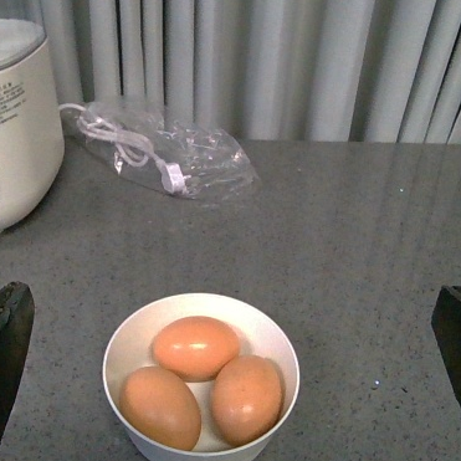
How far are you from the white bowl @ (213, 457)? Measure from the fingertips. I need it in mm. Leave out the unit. 195
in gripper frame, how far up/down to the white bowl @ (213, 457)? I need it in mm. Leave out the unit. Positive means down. 179
